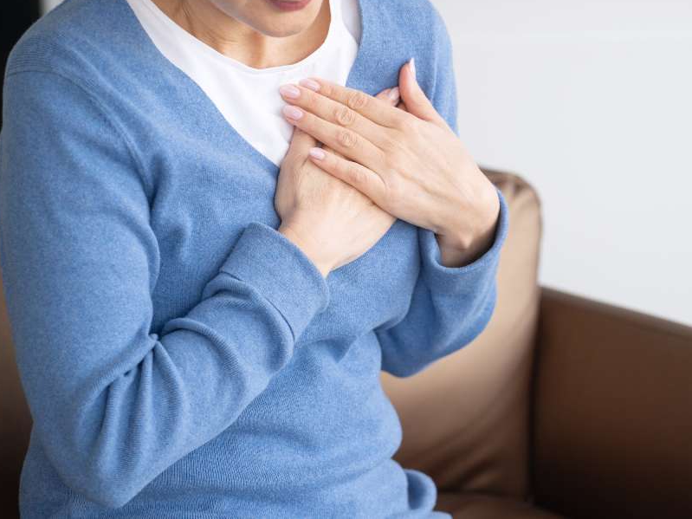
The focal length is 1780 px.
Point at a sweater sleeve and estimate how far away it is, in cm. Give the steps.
Position in the image: (109, 304)
Opposite edges: (12, 73), (197, 447)
Size in pixels = sqrt((197 - 12)**2 + (447 - 73)**2) = 417 px
Physical size ~ 31.7 cm
Depth = focal length * physical size / size in pixels = 1780 * 31.7 / 417 = 135.3 cm
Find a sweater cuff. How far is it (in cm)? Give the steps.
Position in the image: (280, 275)
Opposite edges: (240, 234), (317, 313)
Size in pixels = sqrt((317 - 240)**2 + (313 - 234)**2) = 110 px
Physical size ~ 8.8 cm
Depth = focal length * physical size / size in pixels = 1780 * 8.8 / 110 = 142.4 cm
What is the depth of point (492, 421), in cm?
198.4
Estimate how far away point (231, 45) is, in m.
1.469
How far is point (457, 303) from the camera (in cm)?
161.0
